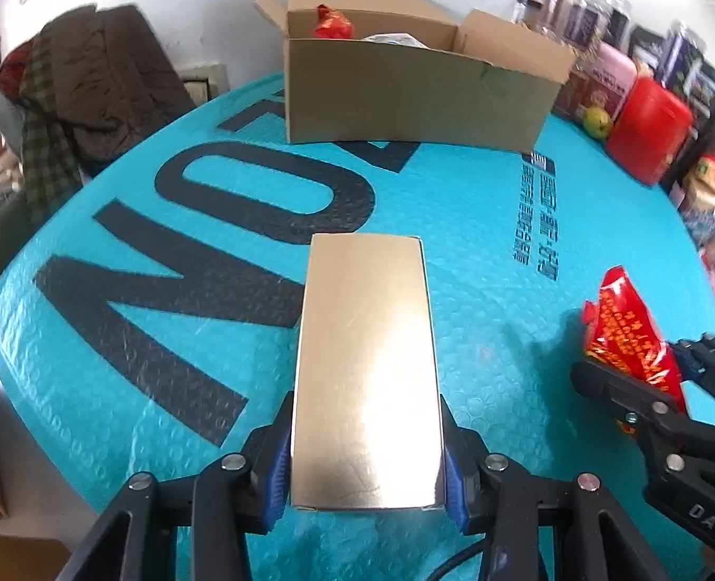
Seen from the camera, which is farther off, the spot at (220, 261) or the spot at (349, 362)?
the spot at (220, 261)

Determine whether the spot at (548, 226) or the spot at (106, 386) is closer to the camera.
the spot at (106, 386)

the spot at (426, 527) vs the spot at (448, 350), which is further away
the spot at (448, 350)

